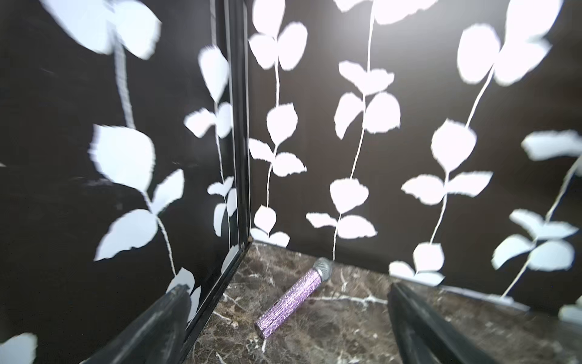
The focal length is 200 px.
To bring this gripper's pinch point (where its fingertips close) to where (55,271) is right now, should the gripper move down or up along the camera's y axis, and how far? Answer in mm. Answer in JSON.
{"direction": "down", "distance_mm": 49}

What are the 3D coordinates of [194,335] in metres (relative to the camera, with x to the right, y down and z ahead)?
(-0.185, 0.301, 0.413)

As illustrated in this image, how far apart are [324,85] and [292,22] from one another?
5.59 inches

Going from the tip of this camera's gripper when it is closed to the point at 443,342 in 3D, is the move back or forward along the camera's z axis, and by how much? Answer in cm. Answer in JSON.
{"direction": "back", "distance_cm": 3.2}

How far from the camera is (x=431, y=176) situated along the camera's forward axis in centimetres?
48.6

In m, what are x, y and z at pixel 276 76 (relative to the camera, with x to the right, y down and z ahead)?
(-0.022, -0.226, 0.495)

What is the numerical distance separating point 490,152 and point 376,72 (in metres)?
0.293

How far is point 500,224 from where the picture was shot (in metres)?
0.481

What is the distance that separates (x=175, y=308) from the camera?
0.084 metres

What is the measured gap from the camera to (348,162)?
0.525 meters

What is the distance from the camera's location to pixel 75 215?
236 mm

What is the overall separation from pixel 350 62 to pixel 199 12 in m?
0.310

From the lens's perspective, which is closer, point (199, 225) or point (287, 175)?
point (199, 225)

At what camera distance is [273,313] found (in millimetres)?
422

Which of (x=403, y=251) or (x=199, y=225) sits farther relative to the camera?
(x=403, y=251)

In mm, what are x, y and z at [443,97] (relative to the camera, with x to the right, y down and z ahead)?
(326, -154, 423)

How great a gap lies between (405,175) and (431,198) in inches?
3.33

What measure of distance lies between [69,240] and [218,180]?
0.963 feet

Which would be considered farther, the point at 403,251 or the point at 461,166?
the point at 403,251

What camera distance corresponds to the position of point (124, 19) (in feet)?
0.833

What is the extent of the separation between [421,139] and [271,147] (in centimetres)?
36.3

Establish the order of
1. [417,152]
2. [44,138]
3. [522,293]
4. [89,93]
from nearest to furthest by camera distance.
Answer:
[44,138] → [89,93] → [417,152] → [522,293]

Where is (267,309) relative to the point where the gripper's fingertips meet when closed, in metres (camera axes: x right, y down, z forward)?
(-0.041, 0.233, 0.369)

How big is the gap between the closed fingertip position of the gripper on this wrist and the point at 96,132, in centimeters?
28.9

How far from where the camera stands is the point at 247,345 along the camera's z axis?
1.318ft

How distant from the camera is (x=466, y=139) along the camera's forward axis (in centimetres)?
43.9

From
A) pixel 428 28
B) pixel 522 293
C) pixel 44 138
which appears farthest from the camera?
pixel 522 293
